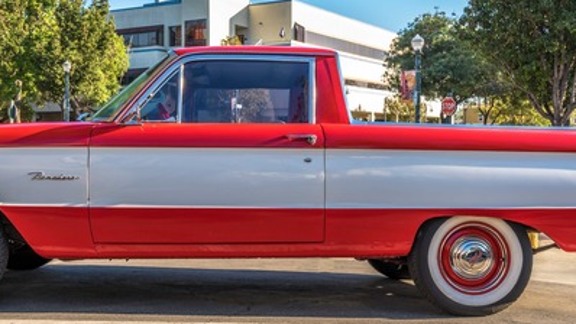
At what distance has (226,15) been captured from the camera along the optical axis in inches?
2297

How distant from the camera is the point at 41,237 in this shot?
16.6 ft

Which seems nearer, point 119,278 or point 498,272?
point 498,272

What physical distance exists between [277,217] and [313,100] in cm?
87

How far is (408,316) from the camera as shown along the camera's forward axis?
212 inches

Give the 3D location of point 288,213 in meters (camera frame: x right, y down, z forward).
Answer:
(0.00, 0.34, 5.03)

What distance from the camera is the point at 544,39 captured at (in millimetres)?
19222

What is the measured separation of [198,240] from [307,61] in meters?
1.48

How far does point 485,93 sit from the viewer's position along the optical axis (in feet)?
139

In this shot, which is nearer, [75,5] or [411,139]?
[411,139]

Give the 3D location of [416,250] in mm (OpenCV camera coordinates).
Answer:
(879, 608, 5246)

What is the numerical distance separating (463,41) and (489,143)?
1686cm

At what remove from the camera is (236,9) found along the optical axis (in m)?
59.2

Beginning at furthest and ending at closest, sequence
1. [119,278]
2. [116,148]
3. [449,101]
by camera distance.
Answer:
[449,101], [119,278], [116,148]

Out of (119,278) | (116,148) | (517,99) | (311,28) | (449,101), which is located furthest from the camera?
(311,28)

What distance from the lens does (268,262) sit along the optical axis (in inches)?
305

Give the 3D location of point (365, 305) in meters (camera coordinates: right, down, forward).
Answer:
(0.58, 1.07, 5.71)

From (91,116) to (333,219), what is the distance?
1.84 meters

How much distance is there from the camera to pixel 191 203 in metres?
4.97

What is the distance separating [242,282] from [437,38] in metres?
43.1

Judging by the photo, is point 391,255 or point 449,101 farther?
point 449,101

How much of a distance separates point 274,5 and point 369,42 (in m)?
16.2

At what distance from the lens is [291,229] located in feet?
16.6
